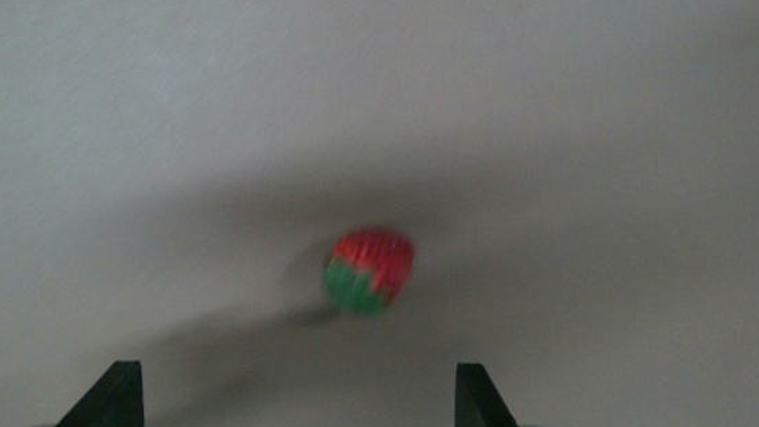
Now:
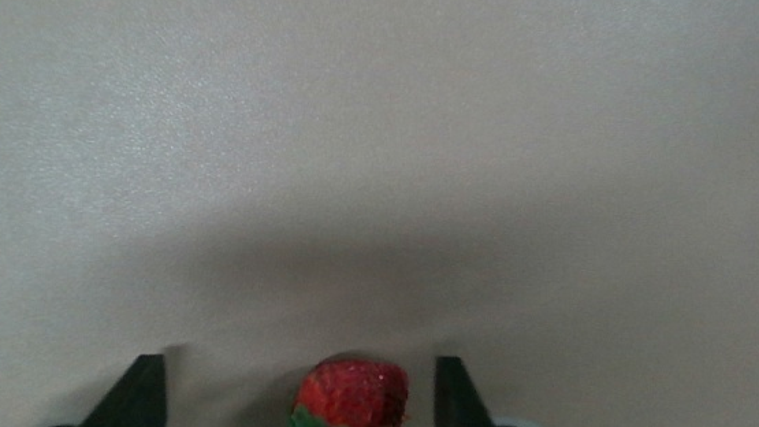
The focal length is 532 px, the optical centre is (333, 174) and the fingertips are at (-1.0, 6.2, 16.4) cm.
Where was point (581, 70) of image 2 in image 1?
[566, 18]
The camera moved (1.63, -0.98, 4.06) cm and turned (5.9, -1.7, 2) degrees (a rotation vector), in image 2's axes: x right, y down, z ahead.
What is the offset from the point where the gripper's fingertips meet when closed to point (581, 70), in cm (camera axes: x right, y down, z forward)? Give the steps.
In image 1: (566, 18)
Lens distortion: small
With the camera's turn undone = (566, 18) rotated by (-5.9, 1.7, -2) degrees = (574, 66)
Disparity in x = 574 - 581 = -7 px, too small to triangulate
Depth ≈ 17.6 cm
Right of the camera = (x - centre x) × depth / focal length = (581 - 333) × 17.6 / 532 = 8.2 cm
Down from the camera = (y - centre y) × depth / focal length = (70 - 174) × 17.6 / 532 = -3.4 cm
From the fingertips = (right, down, depth) - fingertips = (8.2, -3.4, 17.6) - (-1.0, 6.2, 16.4) = (9.2, -9.6, 1.2) cm
Between the fingers? no
